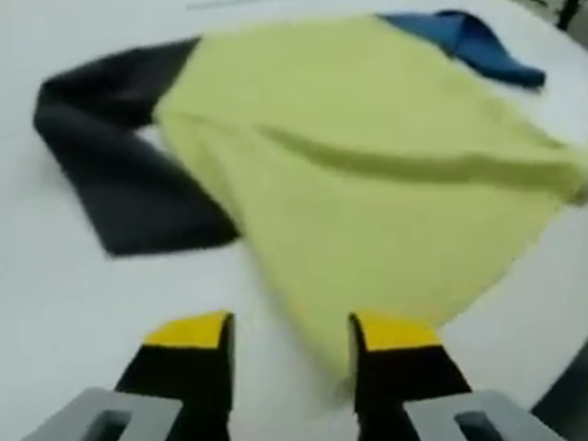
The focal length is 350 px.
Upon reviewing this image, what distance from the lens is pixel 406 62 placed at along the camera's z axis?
34.4cm

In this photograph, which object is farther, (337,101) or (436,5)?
(436,5)

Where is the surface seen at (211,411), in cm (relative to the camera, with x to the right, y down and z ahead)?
(-1.7, 4.2, 6.6)

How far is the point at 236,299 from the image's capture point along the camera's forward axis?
7.59 inches

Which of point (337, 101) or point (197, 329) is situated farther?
point (337, 101)

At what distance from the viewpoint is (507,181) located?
250mm

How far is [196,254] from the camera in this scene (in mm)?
207

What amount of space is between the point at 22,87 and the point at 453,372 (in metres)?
0.463

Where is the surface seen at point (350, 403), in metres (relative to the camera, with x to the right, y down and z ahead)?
(0.029, 0.095, 0.163)

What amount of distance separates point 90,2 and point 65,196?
46.0 cm

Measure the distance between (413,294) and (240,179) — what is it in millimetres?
133

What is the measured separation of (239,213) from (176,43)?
23.0 cm

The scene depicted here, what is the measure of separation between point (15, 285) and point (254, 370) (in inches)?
6.47

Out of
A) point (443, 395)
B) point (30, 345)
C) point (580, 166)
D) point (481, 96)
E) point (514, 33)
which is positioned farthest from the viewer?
point (514, 33)

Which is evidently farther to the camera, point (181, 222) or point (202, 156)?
point (202, 156)

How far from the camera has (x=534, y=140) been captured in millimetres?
286

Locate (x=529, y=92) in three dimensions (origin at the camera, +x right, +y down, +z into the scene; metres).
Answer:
(0.299, -0.149, 0.350)

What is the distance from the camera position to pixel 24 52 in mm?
351

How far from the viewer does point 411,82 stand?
32.2cm

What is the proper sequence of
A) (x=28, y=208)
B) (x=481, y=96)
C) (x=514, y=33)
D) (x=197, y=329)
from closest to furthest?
(x=197, y=329)
(x=28, y=208)
(x=481, y=96)
(x=514, y=33)

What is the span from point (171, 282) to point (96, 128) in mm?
121

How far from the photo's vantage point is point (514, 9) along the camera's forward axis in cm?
56.7

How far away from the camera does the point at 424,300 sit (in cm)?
19.4
